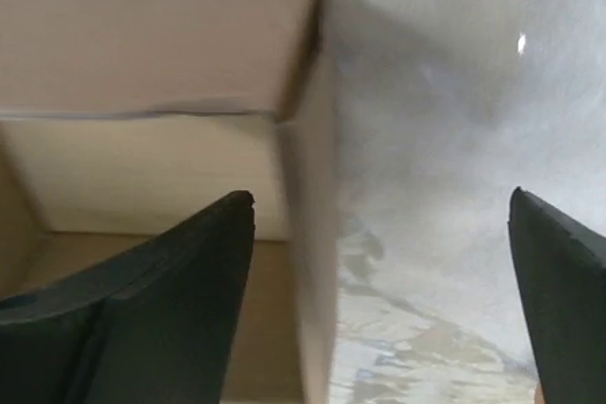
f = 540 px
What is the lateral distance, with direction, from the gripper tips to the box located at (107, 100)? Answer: left: 4.7 cm
